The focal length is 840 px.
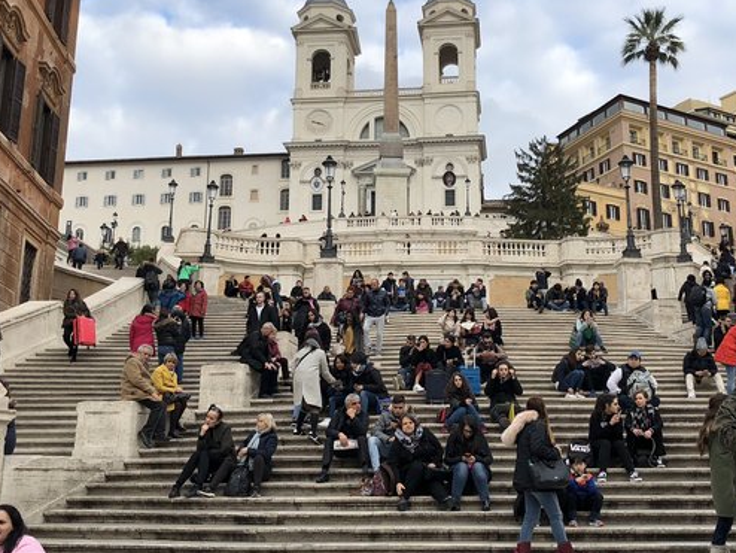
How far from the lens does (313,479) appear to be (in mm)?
10991

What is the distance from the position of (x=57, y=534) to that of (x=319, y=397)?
3.95 meters

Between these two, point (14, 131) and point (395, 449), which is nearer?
point (395, 449)

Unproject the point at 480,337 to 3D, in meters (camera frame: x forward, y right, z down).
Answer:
(17.09, 2.31, 1.25)

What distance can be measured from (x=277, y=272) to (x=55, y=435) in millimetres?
21262

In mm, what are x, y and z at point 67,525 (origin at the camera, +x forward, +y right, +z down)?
(9896, -3407, 2830)

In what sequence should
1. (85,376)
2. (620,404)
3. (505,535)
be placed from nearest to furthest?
1. (505,535)
2. (620,404)
3. (85,376)

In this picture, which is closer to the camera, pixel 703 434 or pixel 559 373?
pixel 703 434

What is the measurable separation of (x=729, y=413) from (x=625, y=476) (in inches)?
174

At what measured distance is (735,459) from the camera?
6.24 metres

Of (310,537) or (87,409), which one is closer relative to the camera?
(310,537)

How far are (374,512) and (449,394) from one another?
2.57 metres

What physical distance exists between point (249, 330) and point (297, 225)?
120 ft

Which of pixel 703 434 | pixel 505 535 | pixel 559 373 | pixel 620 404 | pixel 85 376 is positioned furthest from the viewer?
pixel 85 376

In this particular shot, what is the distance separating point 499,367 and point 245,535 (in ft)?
15.4

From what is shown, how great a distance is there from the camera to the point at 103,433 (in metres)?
11.5

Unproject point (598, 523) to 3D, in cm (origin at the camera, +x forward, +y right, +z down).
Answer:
(920, 255, 273)

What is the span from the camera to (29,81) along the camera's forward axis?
23.5m

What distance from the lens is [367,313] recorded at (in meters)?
20.0

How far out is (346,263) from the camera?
3416 centimetres

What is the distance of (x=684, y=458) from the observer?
11073 millimetres

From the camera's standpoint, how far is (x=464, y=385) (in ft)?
38.1

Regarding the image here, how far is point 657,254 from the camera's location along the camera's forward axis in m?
34.2
